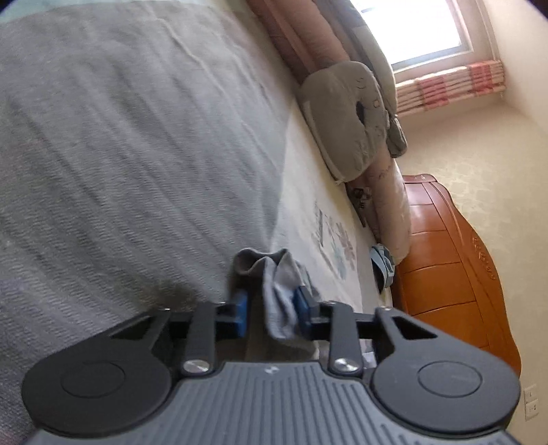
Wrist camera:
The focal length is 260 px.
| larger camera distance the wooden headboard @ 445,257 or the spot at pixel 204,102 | the wooden headboard @ 445,257 |
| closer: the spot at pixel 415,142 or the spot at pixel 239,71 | the spot at pixel 239,71 |
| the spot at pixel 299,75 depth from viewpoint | 66 centimetres |
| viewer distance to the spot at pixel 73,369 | 5 centimetres |
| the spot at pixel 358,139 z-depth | 58 centimetres |
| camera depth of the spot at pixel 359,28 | 60 centimetres |
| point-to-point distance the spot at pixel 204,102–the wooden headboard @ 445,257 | 146 centimetres |
